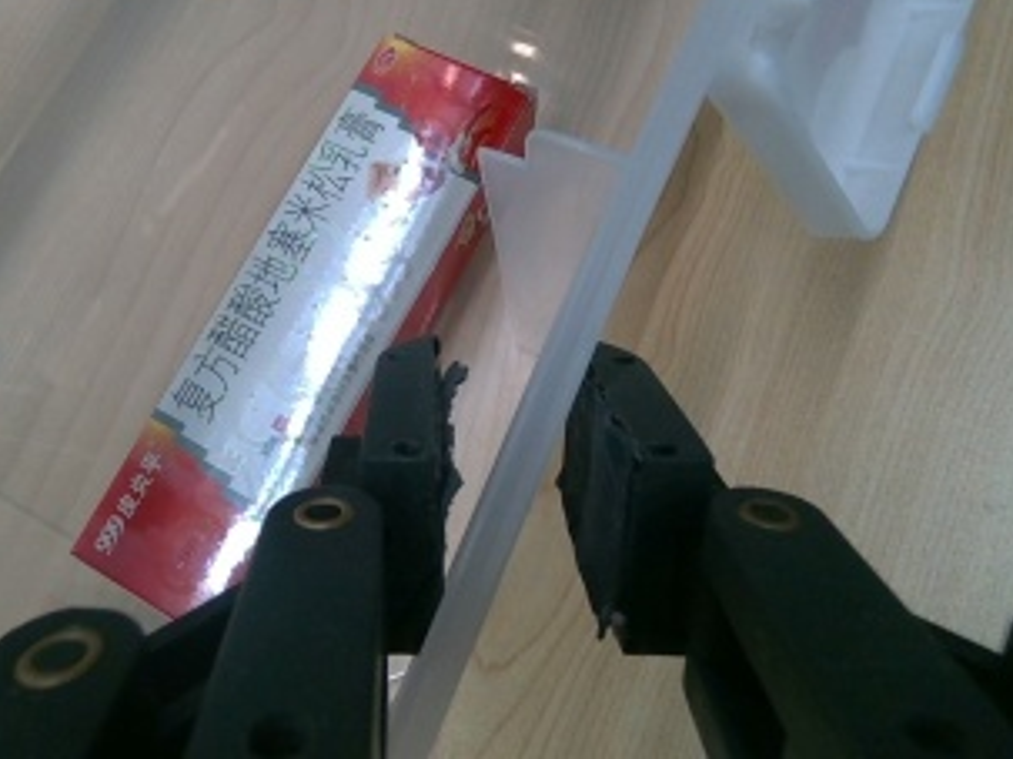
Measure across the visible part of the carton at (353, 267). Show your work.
Physical span ~ 14.1 cm
Edges: (148, 603), (476, 66)
Apparent span = sqrt((476 - 148)**2 + (603 - 66)**2) = 629 px
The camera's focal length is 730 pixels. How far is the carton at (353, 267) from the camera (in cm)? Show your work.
Distance = focal length * physical span / apparent span = 730 * 14.1 / 629 = 16.4 cm
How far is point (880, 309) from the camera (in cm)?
17.5
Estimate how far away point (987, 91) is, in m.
0.185
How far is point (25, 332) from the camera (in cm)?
20.2
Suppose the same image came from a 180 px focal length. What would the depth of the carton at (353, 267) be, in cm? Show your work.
Distance = focal length * physical span / apparent span = 180 * 14.1 / 629 = 4.0 cm
